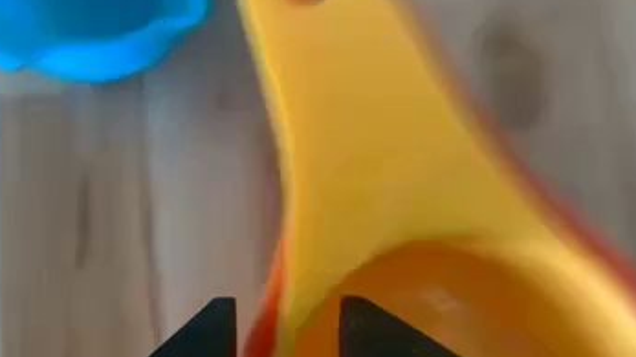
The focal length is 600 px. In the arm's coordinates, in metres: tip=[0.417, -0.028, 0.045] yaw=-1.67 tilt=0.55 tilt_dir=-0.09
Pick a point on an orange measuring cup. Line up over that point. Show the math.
Orange measuring cup: pixel (426, 229)
Going straight down, the gripper lands at: (294, 326)
Gap right in the picture ≈ 0.024 m
Gap up in the picture ≈ 0.017 m
Picture right, in the arm's axes = (cos(yaw), sin(yaw)) = (cos(-1.67), sin(-1.67)) = (-0.099, -0.995)
Picture up, in the arm's axes = (-sin(yaw), cos(yaw)) = (0.995, -0.099)
Move = gap right × picture right + gap up × picture up = 0.024 × (-0.099, -0.995) + 0.017 × (0.995, -0.099) = (0.015, -0.026) m
New position = tip + move = (0.417, -0.028) + (0.015, -0.026) = (0.432, -0.054) m
Distance to move = √(0.015² + (-0.026)²) = 0.030 m
Lined up already (within 0.02 m)? 0.030 ≥ 0.02, so no
